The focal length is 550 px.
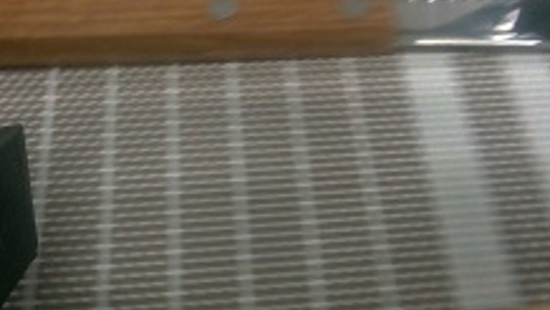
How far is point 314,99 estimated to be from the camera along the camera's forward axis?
0.117 metres

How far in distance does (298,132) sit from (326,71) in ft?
0.054

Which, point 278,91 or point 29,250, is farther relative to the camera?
point 278,91

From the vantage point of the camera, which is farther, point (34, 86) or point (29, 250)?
point (34, 86)

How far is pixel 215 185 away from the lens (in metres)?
0.107

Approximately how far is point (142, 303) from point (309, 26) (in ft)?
0.208

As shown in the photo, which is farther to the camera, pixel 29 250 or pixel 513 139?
pixel 513 139

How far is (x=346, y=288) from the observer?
101mm

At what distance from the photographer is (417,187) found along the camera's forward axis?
110mm

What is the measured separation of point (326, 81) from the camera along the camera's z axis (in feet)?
0.389

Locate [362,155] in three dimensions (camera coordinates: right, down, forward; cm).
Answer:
(1.7, 0.0, 11.2)

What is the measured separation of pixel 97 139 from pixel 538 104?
94 millimetres

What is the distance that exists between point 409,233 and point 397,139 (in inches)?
0.77

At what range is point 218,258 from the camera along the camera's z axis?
10.2 cm

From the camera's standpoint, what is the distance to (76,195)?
10.4cm

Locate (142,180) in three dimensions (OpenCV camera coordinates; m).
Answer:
(-0.026, 0.005, 0.107)

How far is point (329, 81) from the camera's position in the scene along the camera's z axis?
119 millimetres

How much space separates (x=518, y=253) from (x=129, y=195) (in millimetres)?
75

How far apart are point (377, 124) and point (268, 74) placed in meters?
0.025

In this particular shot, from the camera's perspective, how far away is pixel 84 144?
109mm

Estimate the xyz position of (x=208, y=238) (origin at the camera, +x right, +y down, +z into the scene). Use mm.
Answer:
(-13, 16, 103)
